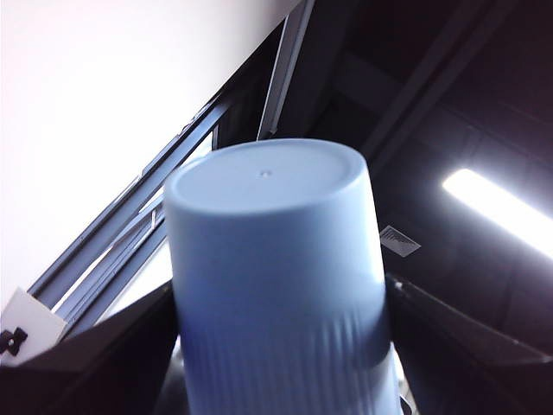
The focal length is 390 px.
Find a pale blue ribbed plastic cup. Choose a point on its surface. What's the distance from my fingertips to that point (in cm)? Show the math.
Where the fingertips would meet: at (282, 287), depth ≈ 13.3 cm
Pale blue ribbed plastic cup: at (276, 277), depth ≈ 9.1 cm
Forward = object depth - fingertip depth = 9.1 - 13.3 = -4.2 cm
Right of the fingertips ≈ -0.1 cm
Down from the fingertips ≈ -1.1 cm
Total distance = sqrt(forward^2 + right^2 + down^2) = sqrt((-4.2)^2 + (-0.1)^2 + (-1.1)^2) = 4.3 cm
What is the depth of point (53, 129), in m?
0.906
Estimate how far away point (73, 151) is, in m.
1.002
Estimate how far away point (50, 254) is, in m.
1.088
